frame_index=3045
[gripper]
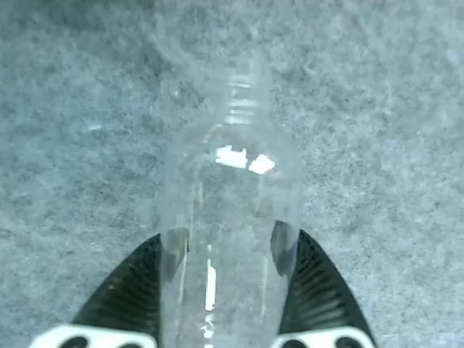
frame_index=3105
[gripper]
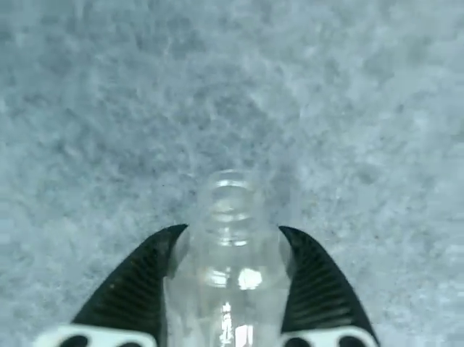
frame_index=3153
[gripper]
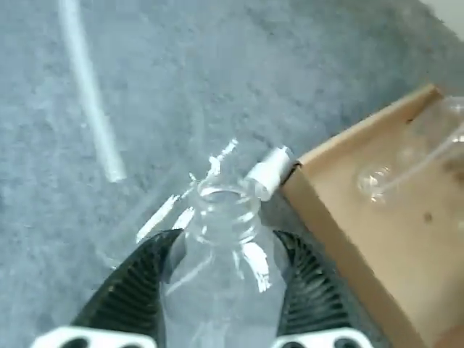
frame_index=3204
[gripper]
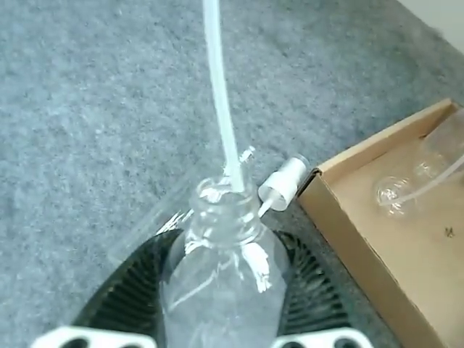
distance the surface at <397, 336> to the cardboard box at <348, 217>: 81 millimeters
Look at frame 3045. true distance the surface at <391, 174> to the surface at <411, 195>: 14 millimeters
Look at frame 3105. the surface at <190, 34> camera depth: 97 millimeters
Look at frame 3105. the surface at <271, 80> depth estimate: 102 millimeters
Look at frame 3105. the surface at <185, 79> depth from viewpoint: 102 millimeters
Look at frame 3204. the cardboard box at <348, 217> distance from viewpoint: 192 millimeters
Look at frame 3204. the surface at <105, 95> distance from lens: 253 millimeters
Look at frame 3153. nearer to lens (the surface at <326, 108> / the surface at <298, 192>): the surface at <298, 192>
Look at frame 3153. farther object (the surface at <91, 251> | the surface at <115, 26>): the surface at <115, 26>
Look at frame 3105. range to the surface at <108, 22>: 97 millimeters
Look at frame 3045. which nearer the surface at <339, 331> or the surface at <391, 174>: the surface at <339, 331>
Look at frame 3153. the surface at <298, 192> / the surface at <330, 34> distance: 192 millimeters
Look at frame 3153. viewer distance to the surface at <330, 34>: 327 millimeters
